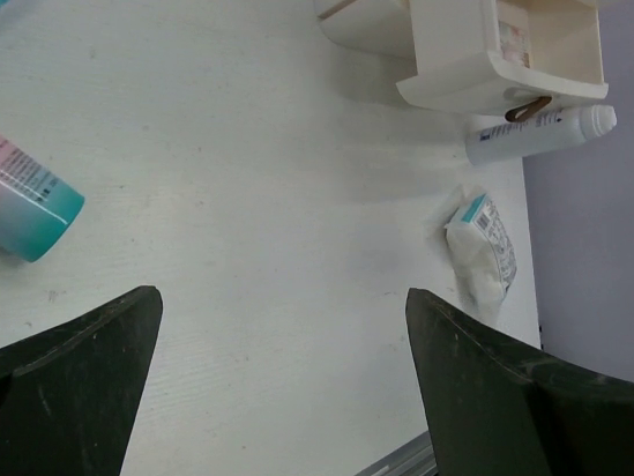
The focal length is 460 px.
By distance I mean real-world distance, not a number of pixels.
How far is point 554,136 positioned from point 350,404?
0.36 meters

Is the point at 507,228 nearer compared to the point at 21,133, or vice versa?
the point at 21,133

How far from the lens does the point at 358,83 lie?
446 mm

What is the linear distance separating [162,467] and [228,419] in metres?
0.05

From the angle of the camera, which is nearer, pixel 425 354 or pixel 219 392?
pixel 425 354

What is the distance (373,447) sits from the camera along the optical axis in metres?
0.43

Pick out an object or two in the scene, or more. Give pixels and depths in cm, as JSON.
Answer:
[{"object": "pink tube", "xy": [0, 184], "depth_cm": 20.4}, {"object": "white tube", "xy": [537, 134], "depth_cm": 52.0}]

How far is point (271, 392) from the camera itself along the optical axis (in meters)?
0.35

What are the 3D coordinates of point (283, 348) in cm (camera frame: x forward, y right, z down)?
(36.3, -2.7, 8.9)

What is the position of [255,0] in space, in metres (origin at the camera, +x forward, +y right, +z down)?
(0.368, -0.050, -0.193)

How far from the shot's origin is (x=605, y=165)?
0.67 metres

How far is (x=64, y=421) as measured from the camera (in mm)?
89

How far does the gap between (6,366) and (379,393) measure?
0.40 metres

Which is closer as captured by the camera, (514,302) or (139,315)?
(139,315)

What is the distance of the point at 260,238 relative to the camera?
0.35 m

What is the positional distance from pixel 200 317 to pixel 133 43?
19.0 cm

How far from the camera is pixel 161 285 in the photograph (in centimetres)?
29.8

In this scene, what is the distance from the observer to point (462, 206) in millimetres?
531
